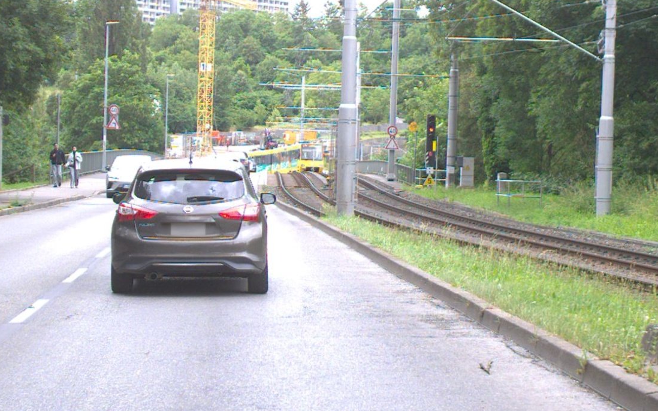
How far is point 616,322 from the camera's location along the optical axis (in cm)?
1836

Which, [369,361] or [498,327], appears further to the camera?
[498,327]

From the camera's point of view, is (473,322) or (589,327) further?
(473,322)

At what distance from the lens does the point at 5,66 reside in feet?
204

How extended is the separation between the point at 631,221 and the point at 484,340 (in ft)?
128

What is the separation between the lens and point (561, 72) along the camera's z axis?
77511mm

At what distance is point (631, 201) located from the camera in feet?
200

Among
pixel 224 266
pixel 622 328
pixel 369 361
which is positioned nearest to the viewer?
pixel 369 361

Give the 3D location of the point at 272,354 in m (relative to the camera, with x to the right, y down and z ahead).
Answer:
(-0.46, 1.20, 16.62)

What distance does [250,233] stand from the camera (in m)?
22.0

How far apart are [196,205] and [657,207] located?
3715 centimetres

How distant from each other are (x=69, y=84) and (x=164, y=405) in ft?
162

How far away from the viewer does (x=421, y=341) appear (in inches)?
708

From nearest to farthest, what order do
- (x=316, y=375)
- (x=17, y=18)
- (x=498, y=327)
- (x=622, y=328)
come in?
(x=316, y=375) < (x=622, y=328) < (x=498, y=327) < (x=17, y=18)

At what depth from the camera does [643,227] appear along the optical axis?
2172 inches

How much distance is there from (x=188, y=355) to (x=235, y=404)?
3.17 m

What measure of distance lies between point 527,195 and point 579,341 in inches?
2405

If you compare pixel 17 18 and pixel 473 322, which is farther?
pixel 17 18

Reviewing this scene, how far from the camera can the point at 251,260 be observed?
21952 mm

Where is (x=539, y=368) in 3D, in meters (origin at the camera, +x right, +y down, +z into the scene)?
(1.61, 1.24, 15.73)

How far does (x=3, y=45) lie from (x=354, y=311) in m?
44.5

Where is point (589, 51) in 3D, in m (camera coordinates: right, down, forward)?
(8.11, -4.79, 64.18)

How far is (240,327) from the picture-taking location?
19.3 meters
